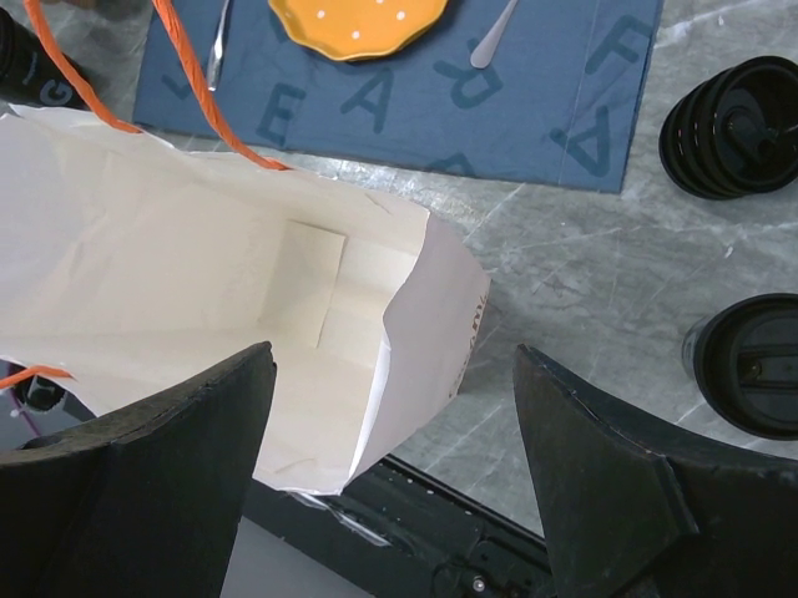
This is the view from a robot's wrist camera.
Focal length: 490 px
### If you covered the left half of this photo with your hand, would most of the paper bag at column 156, row 258 still be visible?
no

### If something struck the paper bag at column 156, row 258 on its left as seen in the photo, would the paper bag at column 156, row 258 move toward the edge or the middle of the frame?
the middle

